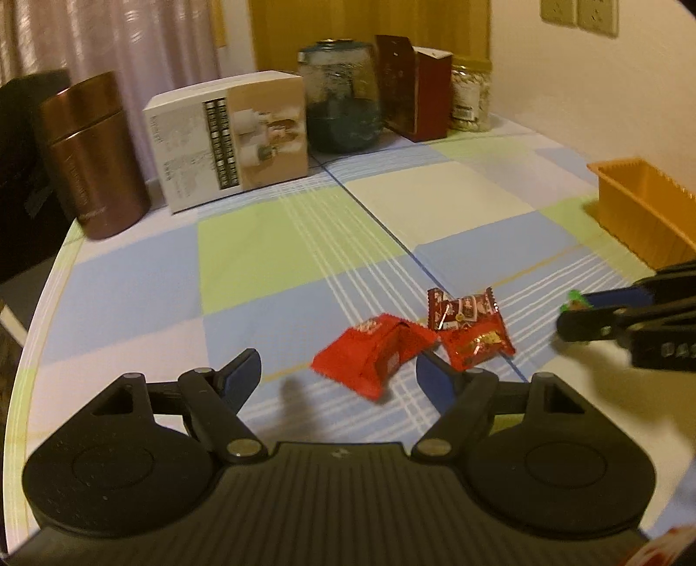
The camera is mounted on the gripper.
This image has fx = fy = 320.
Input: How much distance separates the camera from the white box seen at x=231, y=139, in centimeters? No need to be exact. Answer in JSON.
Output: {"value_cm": 33}
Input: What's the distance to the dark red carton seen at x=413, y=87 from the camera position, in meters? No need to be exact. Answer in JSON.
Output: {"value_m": 0.42}
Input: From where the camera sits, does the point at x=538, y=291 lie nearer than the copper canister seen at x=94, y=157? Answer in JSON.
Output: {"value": true}
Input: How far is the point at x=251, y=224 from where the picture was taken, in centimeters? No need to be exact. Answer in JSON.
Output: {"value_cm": 33}
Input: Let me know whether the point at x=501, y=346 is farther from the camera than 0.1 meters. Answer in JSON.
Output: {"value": true}
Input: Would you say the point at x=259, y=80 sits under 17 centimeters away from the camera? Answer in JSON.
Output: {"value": false}
